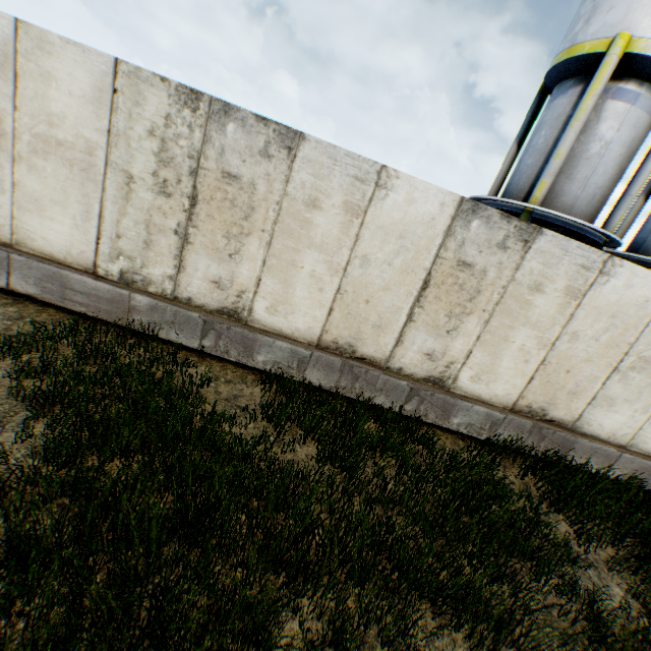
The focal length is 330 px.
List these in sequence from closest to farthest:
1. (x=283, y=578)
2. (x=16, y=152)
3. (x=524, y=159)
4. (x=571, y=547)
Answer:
(x=283, y=578)
(x=571, y=547)
(x=16, y=152)
(x=524, y=159)

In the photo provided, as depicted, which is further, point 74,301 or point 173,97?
point 74,301

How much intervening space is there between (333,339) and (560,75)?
12.3 meters

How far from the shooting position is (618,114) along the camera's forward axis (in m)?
9.55

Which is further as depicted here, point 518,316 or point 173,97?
point 518,316

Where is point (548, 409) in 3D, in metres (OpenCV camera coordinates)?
(4.01, 1.51, 5.85)

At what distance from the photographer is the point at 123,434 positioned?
11.7 ft

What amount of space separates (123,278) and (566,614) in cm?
703

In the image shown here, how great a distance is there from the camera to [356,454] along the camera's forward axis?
4562 mm

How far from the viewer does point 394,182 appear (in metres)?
4.60

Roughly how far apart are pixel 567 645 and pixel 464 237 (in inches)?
188

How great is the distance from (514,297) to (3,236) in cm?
792

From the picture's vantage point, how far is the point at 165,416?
3816 millimetres

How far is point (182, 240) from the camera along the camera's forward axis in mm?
4914

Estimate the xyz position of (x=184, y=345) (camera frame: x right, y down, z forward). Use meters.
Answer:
(-2.50, 0.35, 5.78)

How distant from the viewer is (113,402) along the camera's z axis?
371 cm

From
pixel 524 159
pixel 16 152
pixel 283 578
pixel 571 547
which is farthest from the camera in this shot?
pixel 524 159

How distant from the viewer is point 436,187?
4.62 meters

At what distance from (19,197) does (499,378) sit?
803 centimetres

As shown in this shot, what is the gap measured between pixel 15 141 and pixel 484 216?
6.66 m

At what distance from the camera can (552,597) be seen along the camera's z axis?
3654mm

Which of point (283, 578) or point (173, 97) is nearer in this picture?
point (283, 578)

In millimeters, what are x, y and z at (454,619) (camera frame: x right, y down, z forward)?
(1210, 2769, 3061)
